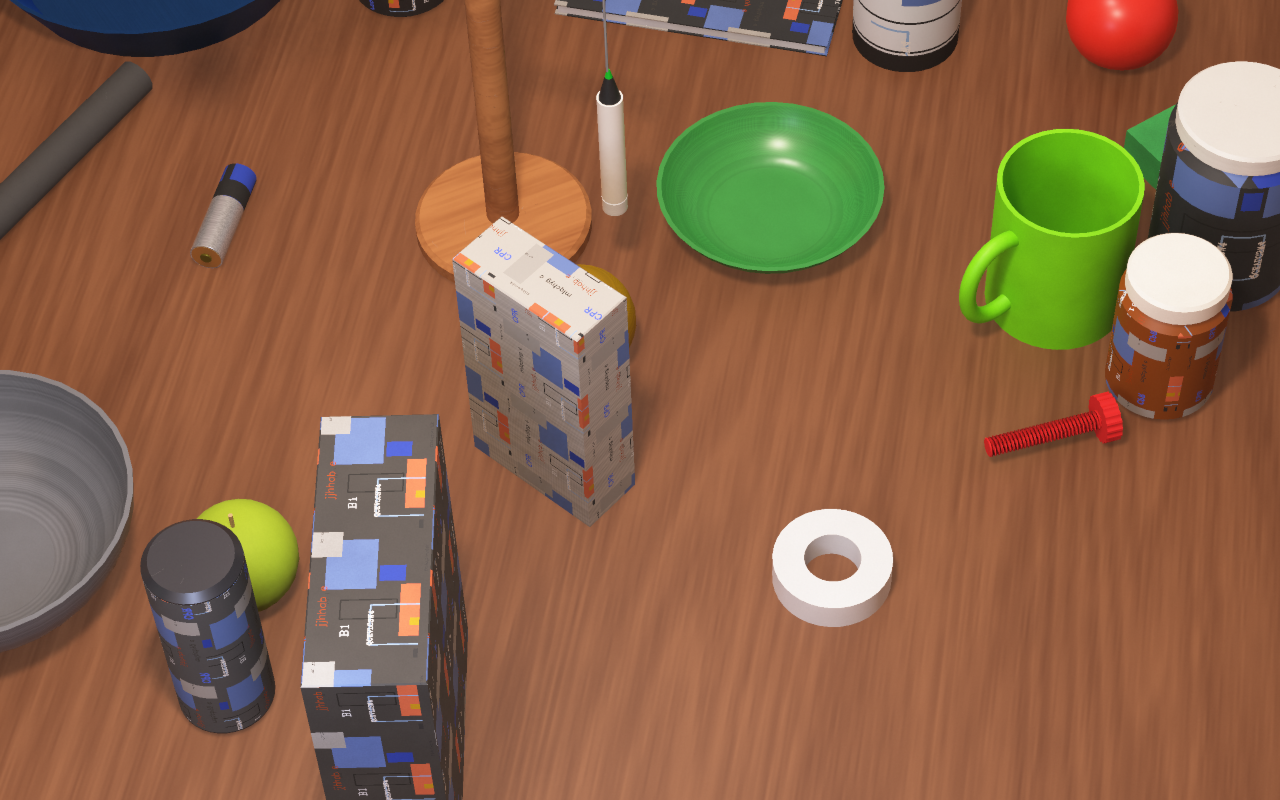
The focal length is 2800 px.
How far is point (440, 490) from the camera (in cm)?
140.0
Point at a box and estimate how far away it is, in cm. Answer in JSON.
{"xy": [385, 614], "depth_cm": 132.8}
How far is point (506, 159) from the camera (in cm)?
167.8
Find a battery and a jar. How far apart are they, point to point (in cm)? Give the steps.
Battery: pixel (223, 216), depth: about 172.5 cm
Jar: pixel (1169, 326), depth: about 156.7 cm
Gap in the image plane: about 55.8 cm
Depth gap = 172.5 - 156.7 = 15.8 cm
Total distance = sqrt(gap in the image plane^2 + depth gap^2) = sqrt(55.8^2 + 15.8^2) = 58.0 cm
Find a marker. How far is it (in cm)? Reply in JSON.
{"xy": [612, 147], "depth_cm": 160.0}
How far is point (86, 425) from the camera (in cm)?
159.2
